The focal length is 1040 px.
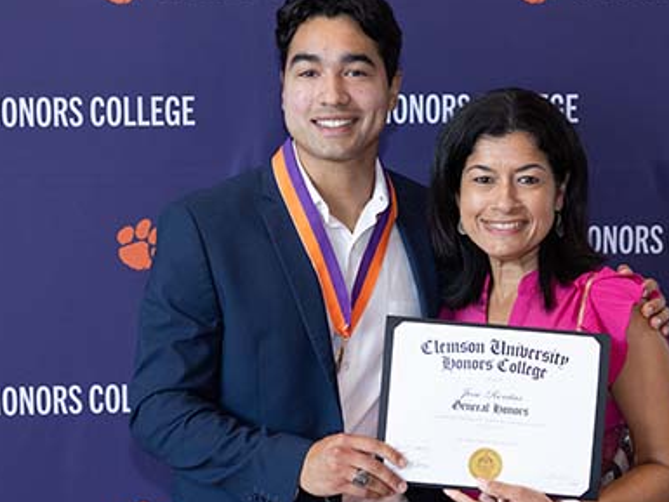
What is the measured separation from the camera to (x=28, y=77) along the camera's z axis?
9.15 ft

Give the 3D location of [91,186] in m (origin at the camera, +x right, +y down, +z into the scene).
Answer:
(-0.66, -0.17, 2.83)

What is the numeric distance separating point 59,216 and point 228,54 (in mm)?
631

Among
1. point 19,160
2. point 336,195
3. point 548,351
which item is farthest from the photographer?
point 19,160

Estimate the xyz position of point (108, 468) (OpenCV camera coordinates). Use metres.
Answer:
(-0.63, 0.61, 2.91)

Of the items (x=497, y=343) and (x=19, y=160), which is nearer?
(x=497, y=343)

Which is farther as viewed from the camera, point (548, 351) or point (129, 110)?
point (129, 110)

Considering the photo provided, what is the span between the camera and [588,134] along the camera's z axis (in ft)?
9.62

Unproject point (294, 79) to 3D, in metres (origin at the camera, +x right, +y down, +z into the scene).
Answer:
(-0.08, -0.34, 2.05)

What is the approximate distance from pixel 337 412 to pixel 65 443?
1241 millimetres

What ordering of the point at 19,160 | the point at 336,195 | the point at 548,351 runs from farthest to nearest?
1. the point at 19,160
2. the point at 336,195
3. the point at 548,351

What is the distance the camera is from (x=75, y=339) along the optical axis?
2864 mm

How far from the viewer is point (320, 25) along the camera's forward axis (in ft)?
6.63

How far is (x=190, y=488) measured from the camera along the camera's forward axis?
2072mm

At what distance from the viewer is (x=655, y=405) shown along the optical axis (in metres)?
1.87

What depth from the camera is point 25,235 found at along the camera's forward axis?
111 inches

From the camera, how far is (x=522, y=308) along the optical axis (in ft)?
6.36

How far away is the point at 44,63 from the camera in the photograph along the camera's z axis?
279 cm

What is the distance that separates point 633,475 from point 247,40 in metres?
1.57

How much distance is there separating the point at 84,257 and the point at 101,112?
1.30 feet

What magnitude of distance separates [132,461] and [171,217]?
1.16 m

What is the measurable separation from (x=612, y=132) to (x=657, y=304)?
1155 millimetres

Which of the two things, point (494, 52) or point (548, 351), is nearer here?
point (548, 351)
